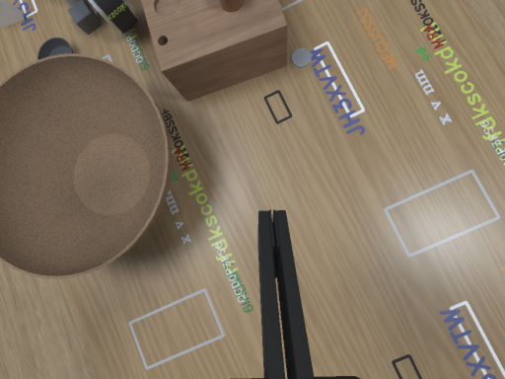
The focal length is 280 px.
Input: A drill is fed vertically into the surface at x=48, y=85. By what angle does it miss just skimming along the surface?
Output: Approx. 26°.
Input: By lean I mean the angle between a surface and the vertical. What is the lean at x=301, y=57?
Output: Approx. 90°.
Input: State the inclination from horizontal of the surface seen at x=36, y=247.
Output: Approx. 61°.
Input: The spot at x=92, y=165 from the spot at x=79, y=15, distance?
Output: Approx. 19.4 cm.
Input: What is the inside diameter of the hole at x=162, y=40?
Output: Approx. 1.1 cm.
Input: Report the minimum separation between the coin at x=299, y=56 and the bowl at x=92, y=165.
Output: Approx. 17.4 cm.
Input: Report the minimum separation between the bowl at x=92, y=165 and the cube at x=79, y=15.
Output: Approx. 10.4 cm.
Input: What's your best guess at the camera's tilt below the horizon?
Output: Approx. 82°.
